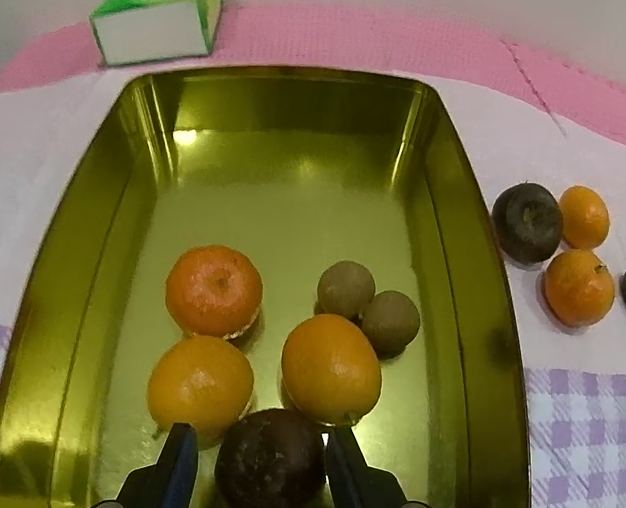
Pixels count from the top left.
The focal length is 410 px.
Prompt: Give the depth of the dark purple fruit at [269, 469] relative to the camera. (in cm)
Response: approximately 11.0 cm

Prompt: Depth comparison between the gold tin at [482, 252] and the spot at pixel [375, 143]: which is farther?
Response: the spot at pixel [375, 143]

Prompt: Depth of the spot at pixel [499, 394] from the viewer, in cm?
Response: approximately 12.6 cm

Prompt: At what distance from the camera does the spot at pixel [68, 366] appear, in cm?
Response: approximately 14.3 cm

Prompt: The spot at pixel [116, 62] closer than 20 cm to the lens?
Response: no

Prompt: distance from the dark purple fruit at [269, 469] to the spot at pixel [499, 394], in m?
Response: approximately 0.084 m

